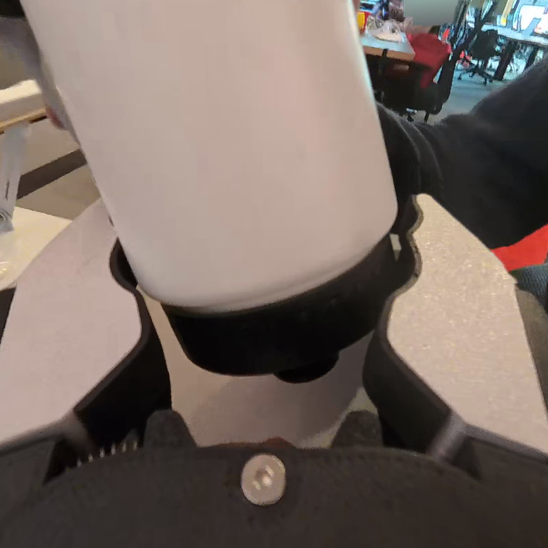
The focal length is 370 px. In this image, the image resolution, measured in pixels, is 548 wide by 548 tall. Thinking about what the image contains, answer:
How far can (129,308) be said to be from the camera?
8.0cm

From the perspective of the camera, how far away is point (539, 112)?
332 millimetres

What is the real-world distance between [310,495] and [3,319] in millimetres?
68

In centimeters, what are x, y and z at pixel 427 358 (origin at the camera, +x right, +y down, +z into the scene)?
(2.8, 1.5, 7.2)

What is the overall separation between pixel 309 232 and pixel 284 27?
0.041 metres

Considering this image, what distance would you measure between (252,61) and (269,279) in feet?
0.145

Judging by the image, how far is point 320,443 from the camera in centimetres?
29.2

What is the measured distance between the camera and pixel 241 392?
0.312 meters

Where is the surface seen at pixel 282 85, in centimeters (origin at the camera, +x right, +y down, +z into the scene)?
(0.1, -3.7, 6.8)

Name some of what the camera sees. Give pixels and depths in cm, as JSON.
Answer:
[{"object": "white bottle", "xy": [187, 46], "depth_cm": 6.3}]

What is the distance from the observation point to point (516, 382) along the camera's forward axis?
0.069m

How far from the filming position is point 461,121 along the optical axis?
377 mm

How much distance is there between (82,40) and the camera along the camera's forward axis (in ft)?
0.212

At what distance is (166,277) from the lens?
0.085m

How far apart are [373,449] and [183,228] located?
0.052 meters
